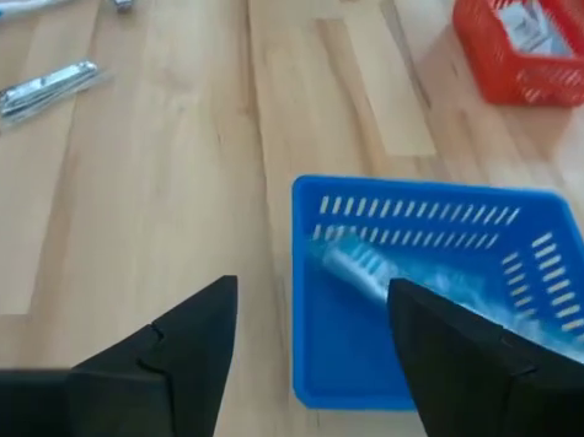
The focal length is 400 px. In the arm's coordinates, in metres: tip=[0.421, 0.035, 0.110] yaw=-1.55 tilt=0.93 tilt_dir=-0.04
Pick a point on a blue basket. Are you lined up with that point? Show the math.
Blue basket: at (317, 357)
Spot straight below the gripper: (296, 353)
Error right in the picture ≈ 0.017 m
Error up in the picture ≈ 0.013 m
Picture right, in the arm's axes = (cos(yaw), sin(yaw)) = (cos(-1.55), sin(-1.55)) = (0.021, -1.000)
Picture up, in the arm's axes = (-sin(yaw), cos(yaw)) = (1.000, 0.021)
Move = error right × picture right + error up × picture up = 0.017 × (0.021, -1.000) + 0.013 × (1.000, 0.021) = (0.013, -0.017) m
Target = tip + move = (0.421, 0.035) + (0.013, -0.017) = (0.434, 0.018) m
Length of the move = √(0.013² + (-0.017)²) = 0.021 m
Lined up (within 0.02 m)? 0.021 ≥ 0.02, so no
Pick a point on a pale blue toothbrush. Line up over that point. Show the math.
Pale blue toothbrush: at (366, 263)
Spot straight below the gripper: (296, 353)
Error right in the picture ≈ 0.041 m
Error up in the picture ≈ 0.054 m
Picture right, in the arm's axes = (cos(yaw), sin(yaw)) = (cos(-1.55), sin(-1.55)) = (0.021, -1.000)
Picture up, in the arm's axes = (-sin(yaw), cos(yaw)) = (1.000, 0.021)
Move = error right × picture right + error up × picture up = 0.041 × (0.021, -1.000) + 0.054 × (1.000, 0.021) = (0.055, -0.040) m
Target = tip + move = (0.421, 0.035) + (0.055, -0.040) = (0.476, -0.005) m
Length of the move = √(0.055² + (-0.040)²) = 0.068 m
Already lined up (within 0.02 m)? 0.068 ≥ 0.02, so no
